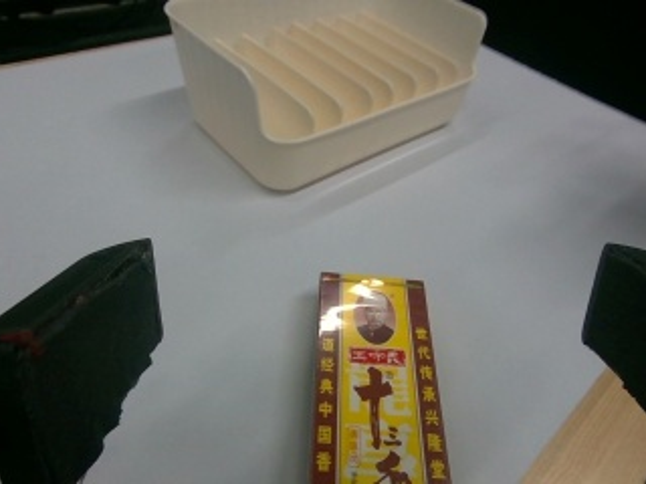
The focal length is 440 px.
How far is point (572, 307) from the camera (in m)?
0.28
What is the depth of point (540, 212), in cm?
34.2
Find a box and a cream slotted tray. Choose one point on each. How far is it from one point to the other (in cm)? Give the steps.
Box: pixel (376, 438), depth ≈ 18.7 cm
Cream slotted tray: pixel (326, 77), depth ≈ 33.9 cm
Difference in the image plane ≈ 21.3 cm
Depth difference = 33.9 - 18.7 = 15.2 cm
Total distance = sqrt(difference in the image plane^2 + depth difference^2) = sqrt(21.3^2 + 15.2^2) = 26.2 cm
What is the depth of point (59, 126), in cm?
34.7
